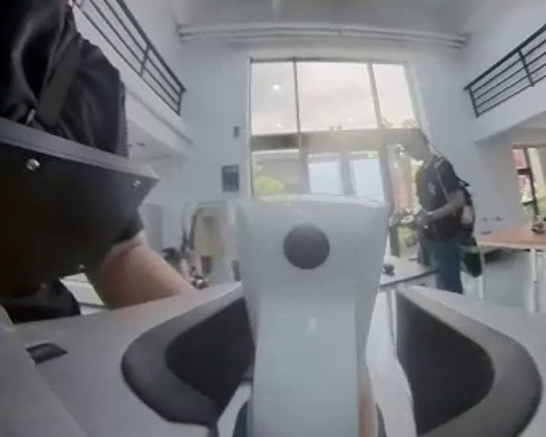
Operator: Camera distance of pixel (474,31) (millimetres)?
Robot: 3628
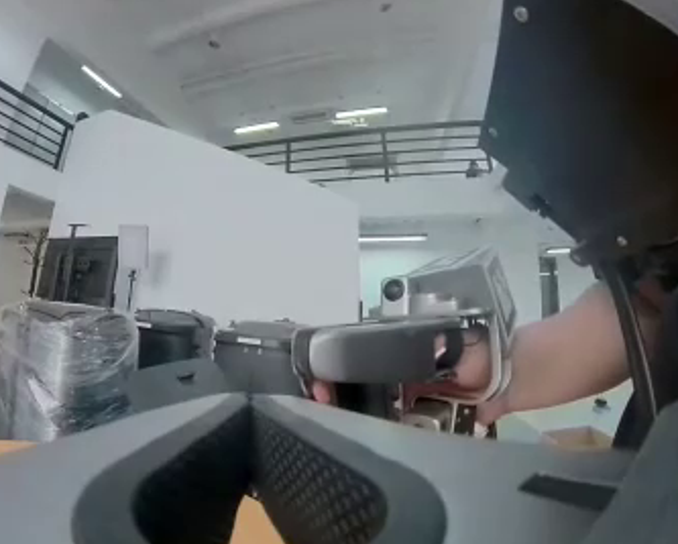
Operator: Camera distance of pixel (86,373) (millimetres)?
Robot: 1233
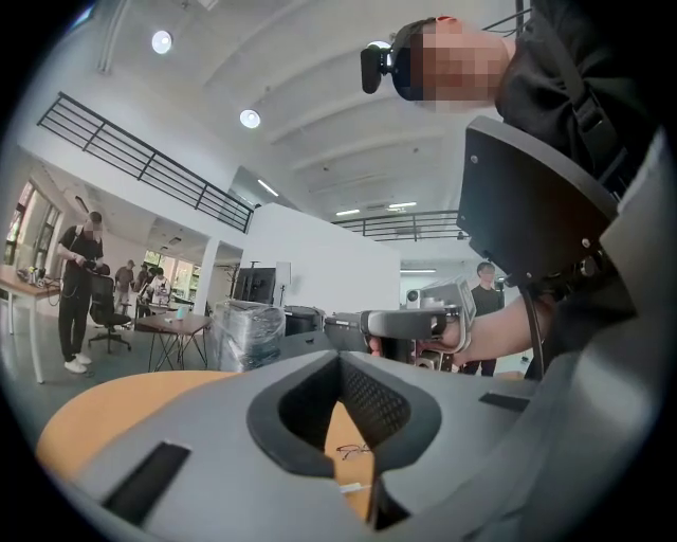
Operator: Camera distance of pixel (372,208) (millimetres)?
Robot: 8635
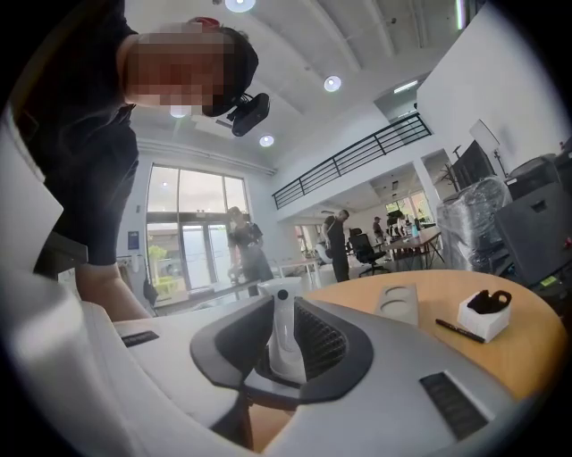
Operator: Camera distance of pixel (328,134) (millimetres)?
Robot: 5196
